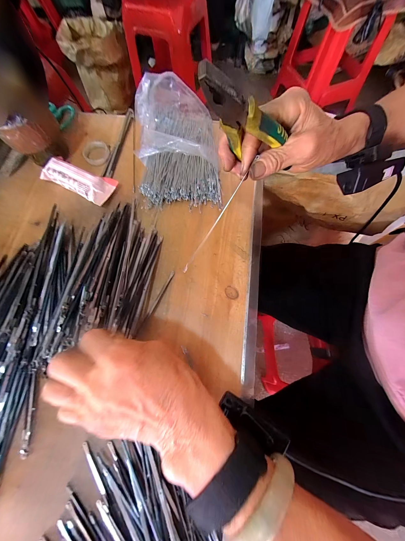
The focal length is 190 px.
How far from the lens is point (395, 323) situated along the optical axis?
9.60 inches

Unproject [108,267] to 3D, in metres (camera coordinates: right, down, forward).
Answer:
(-0.128, -0.003, 0.266)

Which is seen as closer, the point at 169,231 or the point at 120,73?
the point at 169,231

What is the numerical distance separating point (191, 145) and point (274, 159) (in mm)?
172

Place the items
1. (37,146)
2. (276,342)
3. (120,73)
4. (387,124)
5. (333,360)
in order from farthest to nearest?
(120,73)
(276,342)
(333,360)
(37,146)
(387,124)

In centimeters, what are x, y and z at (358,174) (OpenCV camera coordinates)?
(18.7, -11.4, 23.2)

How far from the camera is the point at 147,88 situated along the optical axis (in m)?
0.32

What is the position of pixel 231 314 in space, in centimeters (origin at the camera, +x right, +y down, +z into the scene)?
(4.0, 6.1, 26.3)

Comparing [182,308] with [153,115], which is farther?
[153,115]

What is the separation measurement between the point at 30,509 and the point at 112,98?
181.0 cm

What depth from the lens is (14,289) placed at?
0.26 metres

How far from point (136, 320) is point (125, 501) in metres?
0.18

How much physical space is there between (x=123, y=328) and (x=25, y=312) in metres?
0.13

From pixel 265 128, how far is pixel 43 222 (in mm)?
357

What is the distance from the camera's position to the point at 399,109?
0.755 feet

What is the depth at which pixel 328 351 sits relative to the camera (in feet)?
1.34

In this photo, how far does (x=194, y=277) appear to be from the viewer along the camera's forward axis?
282 mm

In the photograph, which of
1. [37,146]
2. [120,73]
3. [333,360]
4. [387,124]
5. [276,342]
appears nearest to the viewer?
[387,124]

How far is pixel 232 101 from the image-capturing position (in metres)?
0.14

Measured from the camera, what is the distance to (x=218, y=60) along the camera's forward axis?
151.8 cm

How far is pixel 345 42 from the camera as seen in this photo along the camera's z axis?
941 millimetres

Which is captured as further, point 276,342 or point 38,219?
point 276,342

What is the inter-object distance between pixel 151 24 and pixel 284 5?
1.21 m
